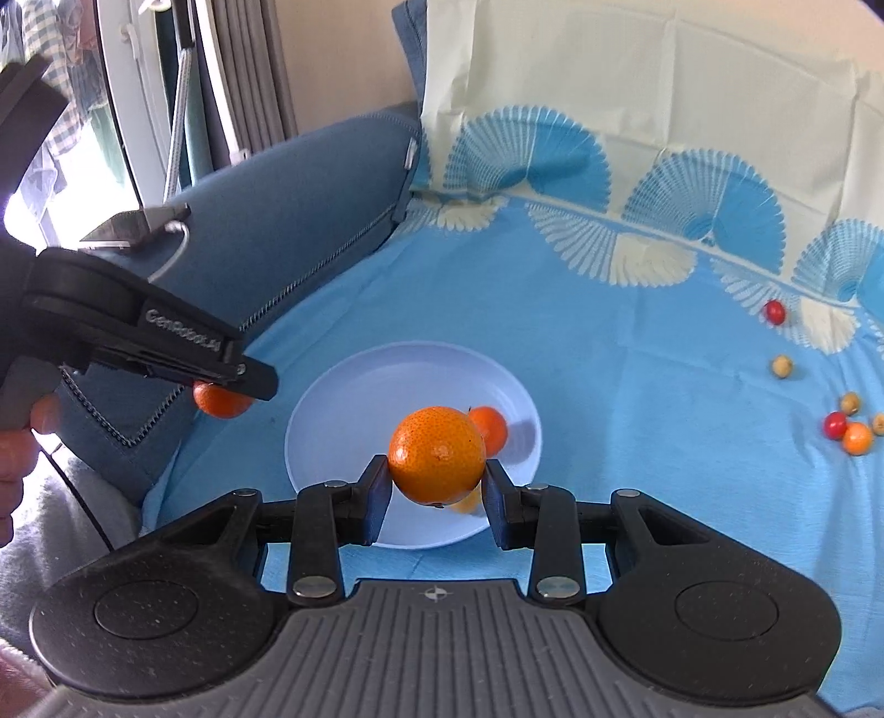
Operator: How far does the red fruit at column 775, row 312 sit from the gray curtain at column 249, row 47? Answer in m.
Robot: 1.127 m
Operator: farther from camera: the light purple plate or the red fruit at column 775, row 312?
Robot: The red fruit
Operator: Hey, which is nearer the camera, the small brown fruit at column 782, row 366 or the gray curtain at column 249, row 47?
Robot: The small brown fruit
